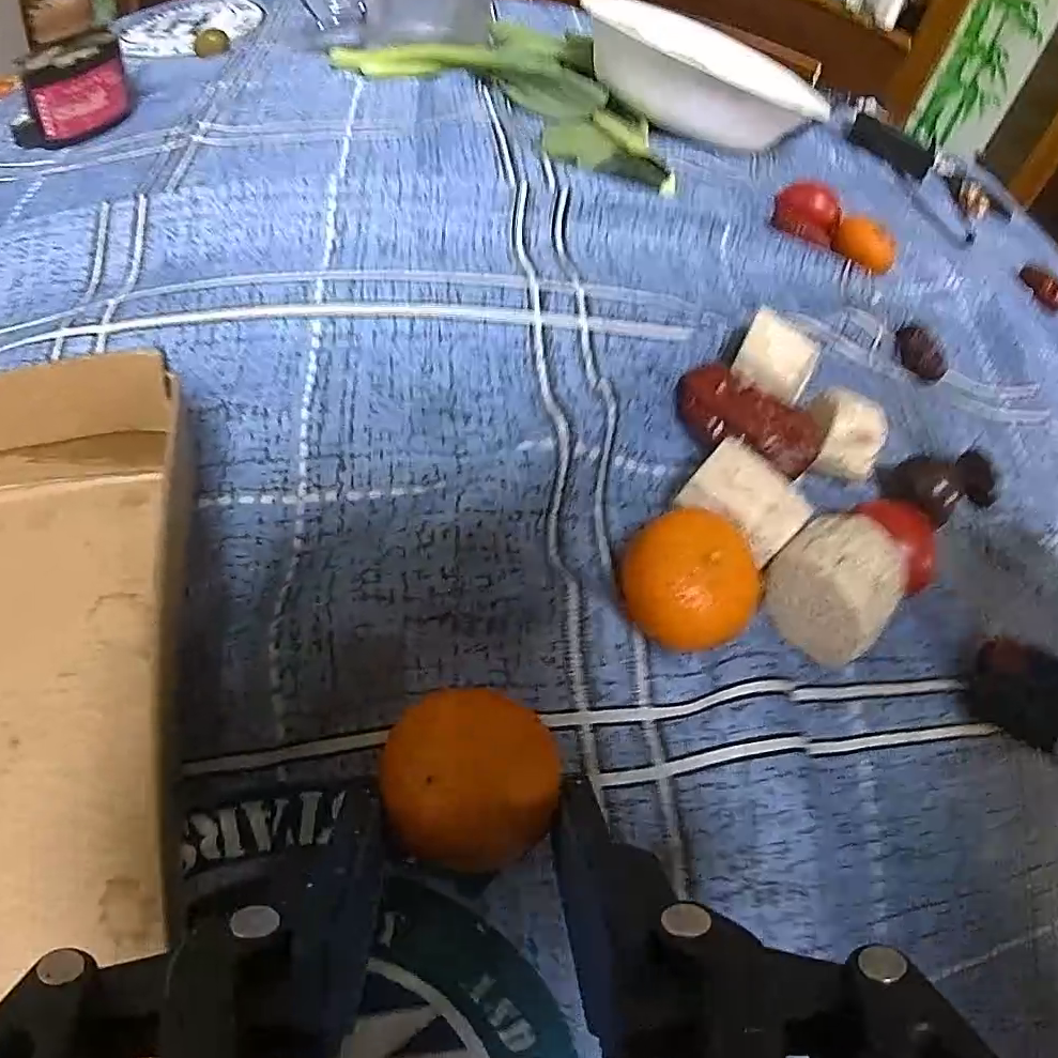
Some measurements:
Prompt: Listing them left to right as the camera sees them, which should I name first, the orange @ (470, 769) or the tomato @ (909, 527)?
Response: the orange

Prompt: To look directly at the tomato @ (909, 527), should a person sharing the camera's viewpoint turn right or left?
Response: right

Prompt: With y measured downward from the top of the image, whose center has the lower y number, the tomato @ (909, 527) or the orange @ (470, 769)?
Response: the tomato

